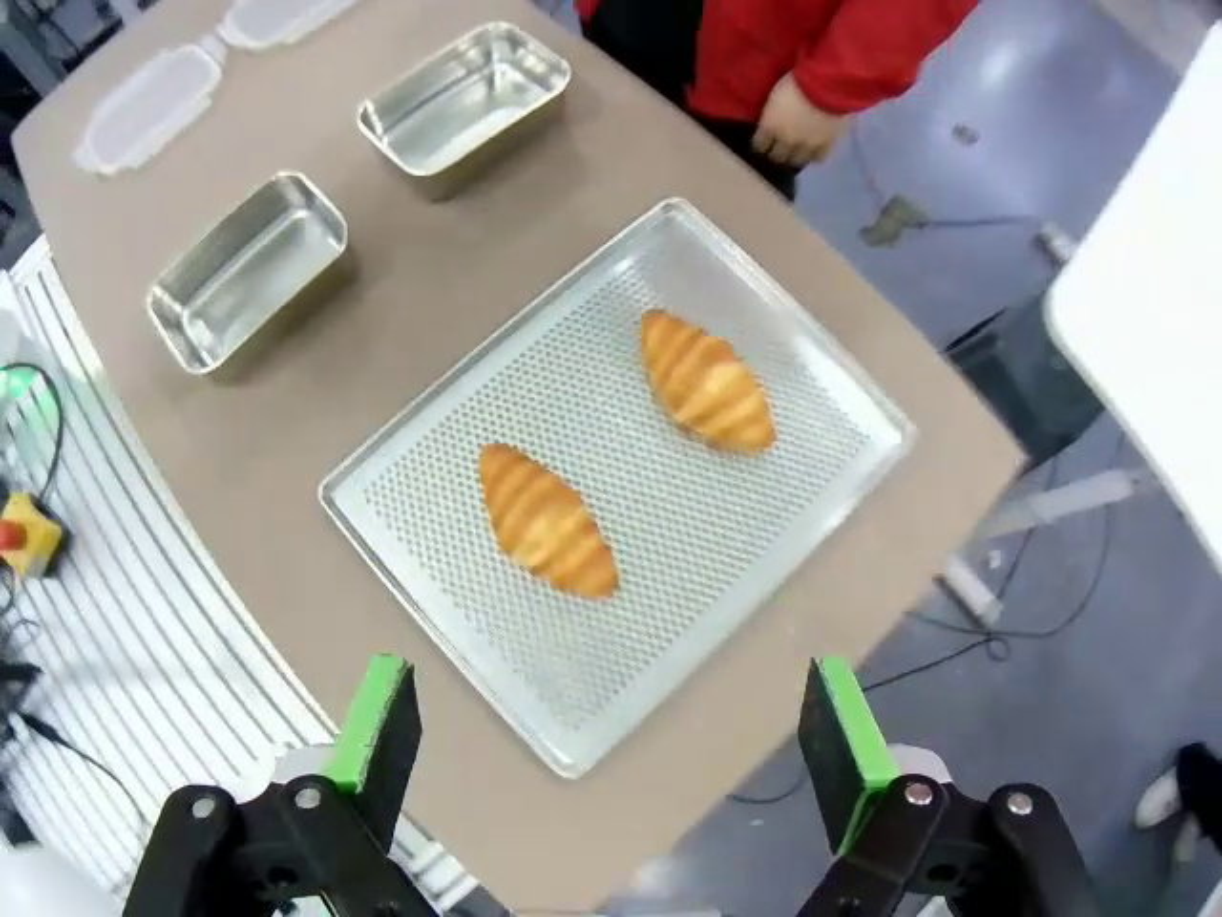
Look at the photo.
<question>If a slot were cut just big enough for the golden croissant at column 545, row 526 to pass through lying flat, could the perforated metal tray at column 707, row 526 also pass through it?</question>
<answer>no</answer>
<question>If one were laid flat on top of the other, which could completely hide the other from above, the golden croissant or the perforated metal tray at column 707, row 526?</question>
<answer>the perforated metal tray</answer>
